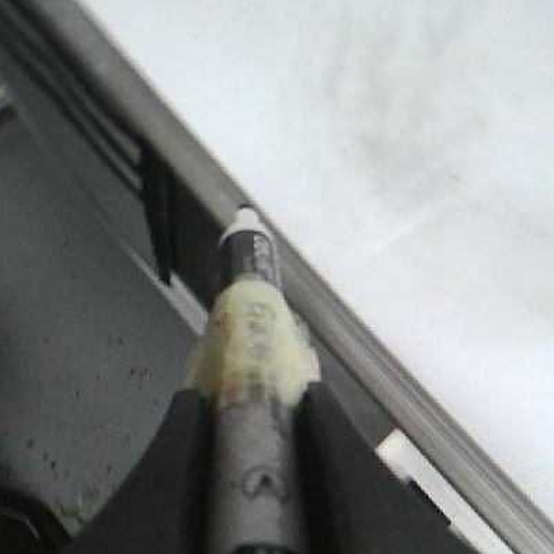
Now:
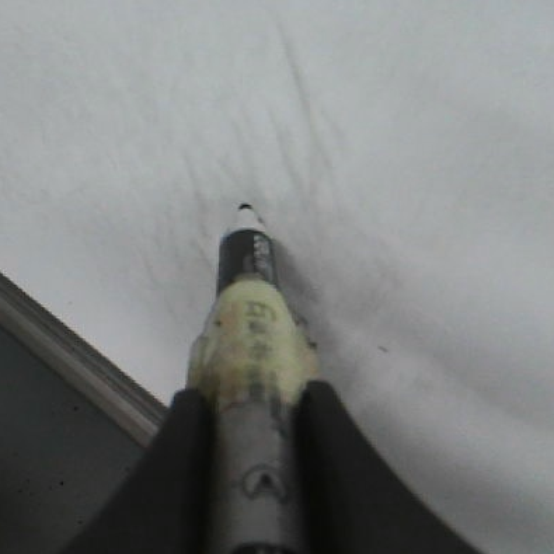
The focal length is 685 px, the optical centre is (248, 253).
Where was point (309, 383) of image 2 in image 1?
on the gripper
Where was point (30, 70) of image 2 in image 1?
out of view
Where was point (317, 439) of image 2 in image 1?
on the gripper
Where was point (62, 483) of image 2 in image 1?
[51, 333]
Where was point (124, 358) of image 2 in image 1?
[230, 159]
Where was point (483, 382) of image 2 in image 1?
[527, 207]
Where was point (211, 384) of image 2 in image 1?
on the gripper
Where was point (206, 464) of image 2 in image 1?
on the gripper
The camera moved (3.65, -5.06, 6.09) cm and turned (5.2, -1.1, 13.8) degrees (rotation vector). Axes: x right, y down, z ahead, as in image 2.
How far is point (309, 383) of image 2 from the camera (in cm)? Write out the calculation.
Same point in image 1: it moves with the camera, so can't triangulate
Estimated depth ≈ 11.4 cm
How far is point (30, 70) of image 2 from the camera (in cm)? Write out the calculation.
Same point in image 1: out of view, so can't triangulate
Estimated depth ≈ 23.9 cm
